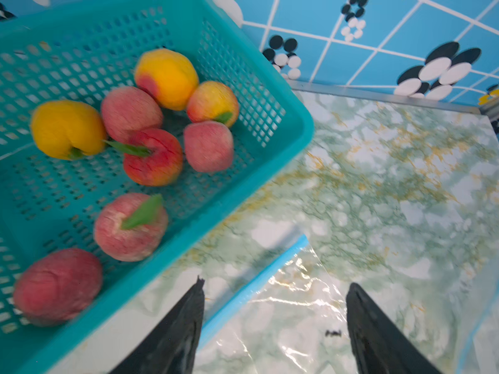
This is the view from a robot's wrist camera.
side-to-side offset of the red leafed peach at <130, 111> from fingertips
Tell me briefly.

From here, 0.167 m to the left.

Am I to the right of the teal basket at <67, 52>, meaning I should slide left? Reply YES or NO.

YES

Given the gripper's current pointing direction, how far ahead of the fingertips is the teal basket? Answer in a sentence.

The teal basket is 0.216 m ahead.

